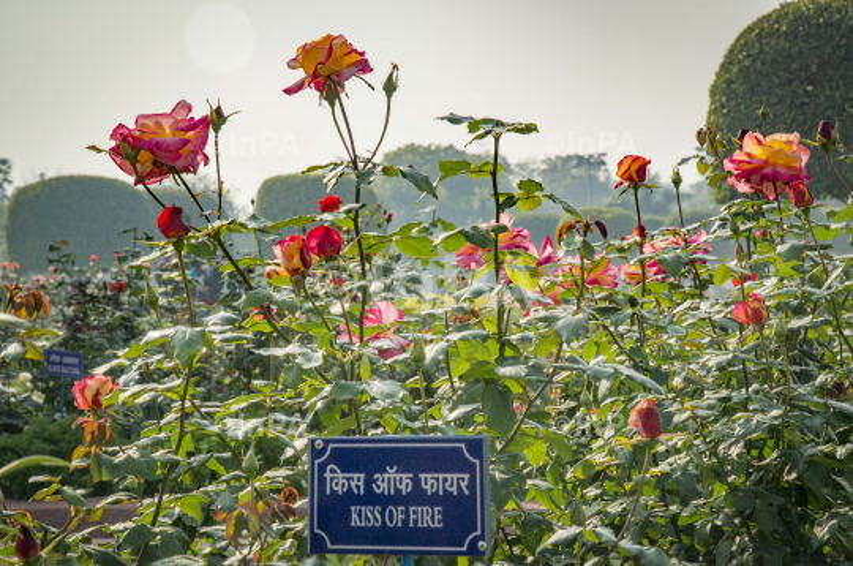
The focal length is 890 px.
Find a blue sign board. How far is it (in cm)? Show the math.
Position in the image: (398, 495)
Edge pixels: (310, 495), (488, 495)
Span in pixels = 488 - 310 = 178 px
True span ≈ 20.0 cm
Depth = focal length × true span / span in pixels = 890 × 20.0 / 178 = 100.0 cm
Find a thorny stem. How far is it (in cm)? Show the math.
Position in the image: (354, 218)
Edge pixels: (338, 98), (364, 339)
Span in pixels = √((364 - 338)² + (339 - 98)²) = 242 px
True span ≈ 31.8 cm
Depth = focal length × true span / span in pixels = 890 × 31.8 / 242 = 117.0 cm
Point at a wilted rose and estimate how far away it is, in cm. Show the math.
Position in the image: (163, 144)
Edge pixels: (111, 157), (209, 132)
Span in pixels = √((209 - 111)² + (157 - 132)²) = 101 px
True span ≈ 12.8 cm
Depth = focal length × true span / span in pixels = 890 × 12.8 / 101 = 112.8 cm
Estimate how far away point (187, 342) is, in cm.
102.2
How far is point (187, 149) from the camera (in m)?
1.135
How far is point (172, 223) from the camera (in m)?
1.107
